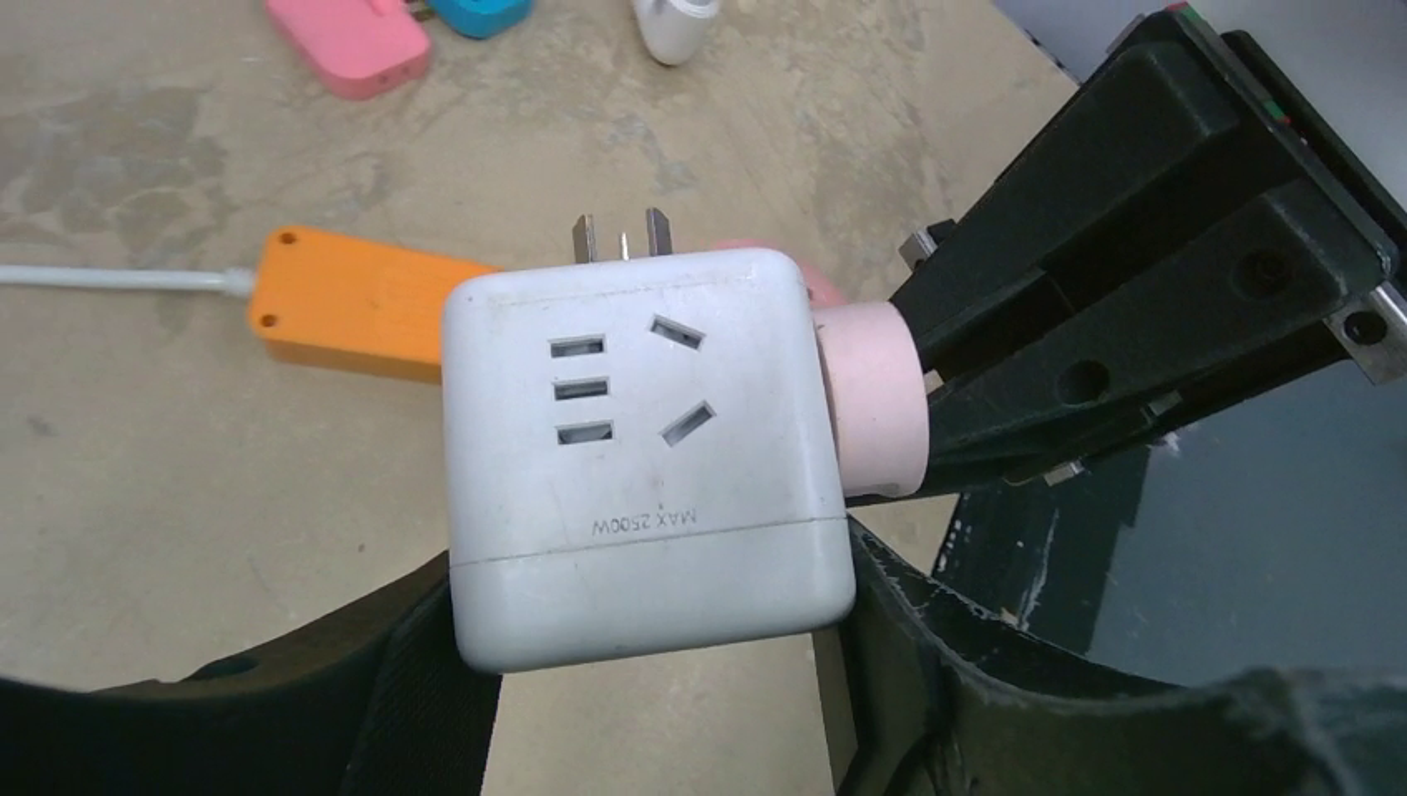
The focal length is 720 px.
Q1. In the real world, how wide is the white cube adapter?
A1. Side to side, the width of the white cube adapter is about 54 mm.

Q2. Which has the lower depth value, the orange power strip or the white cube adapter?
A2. For the orange power strip versus the white cube adapter, closer to the camera is the white cube adapter.

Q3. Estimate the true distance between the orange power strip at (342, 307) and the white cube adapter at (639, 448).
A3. The segment joining the orange power strip and the white cube adapter has a length of 237 mm.

